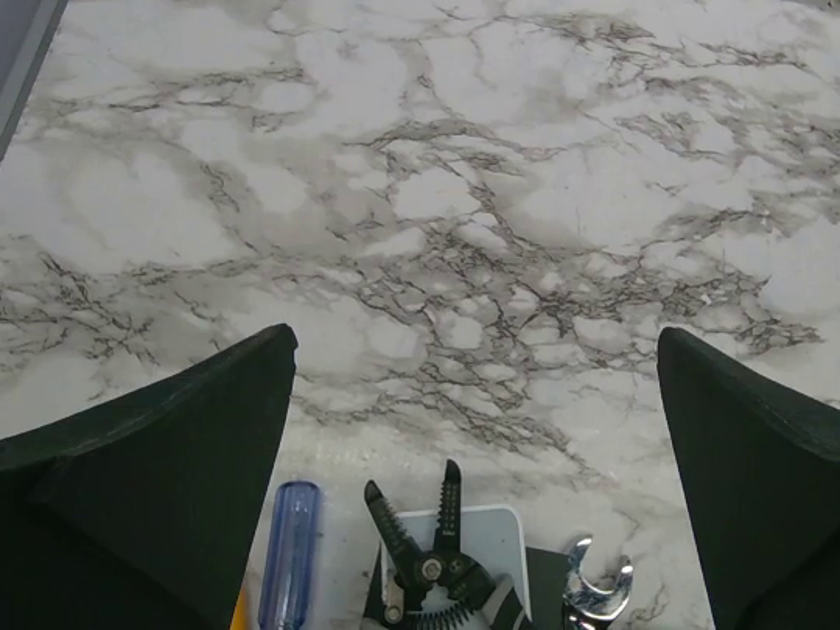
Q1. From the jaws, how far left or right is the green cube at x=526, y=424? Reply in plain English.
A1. No green cube in view, so I can't say.

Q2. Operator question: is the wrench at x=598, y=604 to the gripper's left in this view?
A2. nope

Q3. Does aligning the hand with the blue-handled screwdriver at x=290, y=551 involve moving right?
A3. nope

